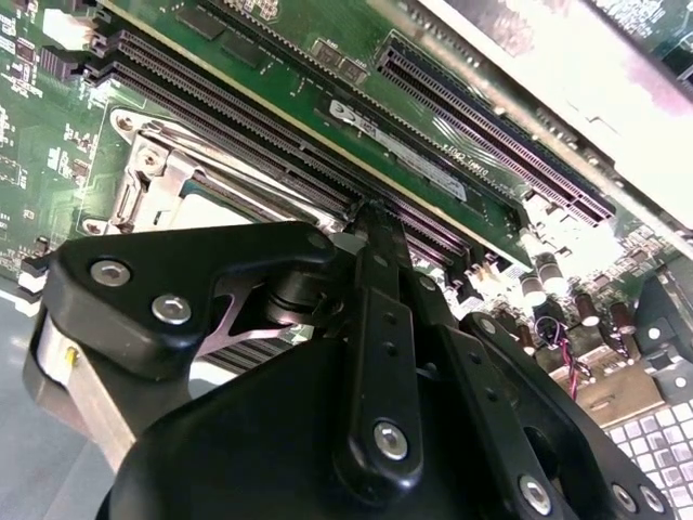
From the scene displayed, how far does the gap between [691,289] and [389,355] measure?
13.2 centimetres

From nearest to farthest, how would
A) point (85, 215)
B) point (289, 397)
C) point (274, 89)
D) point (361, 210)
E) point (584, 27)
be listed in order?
point (584, 27) < point (289, 397) < point (274, 89) < point (361, 210) < point (85, 215)

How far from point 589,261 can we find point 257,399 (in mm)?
145

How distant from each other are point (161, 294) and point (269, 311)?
0.132ft

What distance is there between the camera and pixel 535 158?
4.97 inches

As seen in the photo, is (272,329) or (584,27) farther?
(272,329)

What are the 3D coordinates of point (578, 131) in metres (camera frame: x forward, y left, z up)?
(0.064, -0.035, 0.019)

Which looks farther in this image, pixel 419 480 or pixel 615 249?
pixel 615 249

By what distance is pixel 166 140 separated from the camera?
0.144 metres

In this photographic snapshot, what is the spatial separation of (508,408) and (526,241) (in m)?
0.069

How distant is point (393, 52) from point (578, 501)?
0.358 feet

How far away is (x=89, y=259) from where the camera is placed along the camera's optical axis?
7.6 centimetres

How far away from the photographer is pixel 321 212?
0.160 m

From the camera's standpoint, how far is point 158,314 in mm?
73

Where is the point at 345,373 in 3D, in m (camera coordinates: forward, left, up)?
(0.079, 0.000, -0.021)

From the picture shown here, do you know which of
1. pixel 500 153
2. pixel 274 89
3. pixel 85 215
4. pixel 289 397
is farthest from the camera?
pixel 85 215

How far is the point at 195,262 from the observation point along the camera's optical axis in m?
0.088

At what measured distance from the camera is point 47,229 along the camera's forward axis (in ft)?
0.596

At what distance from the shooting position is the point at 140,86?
0.130m

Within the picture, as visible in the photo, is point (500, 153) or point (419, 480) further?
point (500, 153)

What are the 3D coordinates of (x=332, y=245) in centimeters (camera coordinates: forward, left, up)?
(12.1, 0.3, 0.3)

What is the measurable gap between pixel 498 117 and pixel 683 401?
0.125 m

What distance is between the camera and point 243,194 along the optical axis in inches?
5.99
